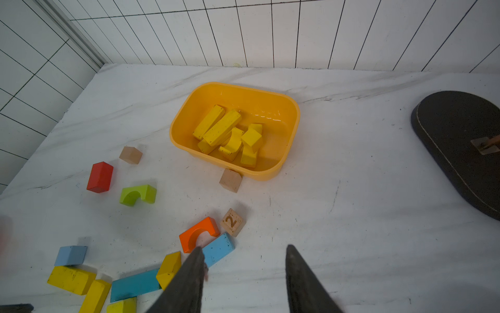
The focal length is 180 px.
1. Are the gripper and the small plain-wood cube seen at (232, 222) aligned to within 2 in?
Nope.
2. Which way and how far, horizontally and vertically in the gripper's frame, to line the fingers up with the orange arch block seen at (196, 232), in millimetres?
Aligning the claw with the orange arch block seen at (196, 232) in gripper coordinates takes 82 mm left and 160 mm down.
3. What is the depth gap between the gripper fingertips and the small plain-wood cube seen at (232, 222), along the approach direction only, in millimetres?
About 152 mm, forward only.
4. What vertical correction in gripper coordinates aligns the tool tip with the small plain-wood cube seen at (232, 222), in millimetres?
The up/down move of the end effector in its own frame that lines it up with the small plain-wood cube seen at (232, 222) is 134 mm down.
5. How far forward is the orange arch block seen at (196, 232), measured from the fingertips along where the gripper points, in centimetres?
The orange arch block seen at (196, 232) is 15.5 cm ahead.
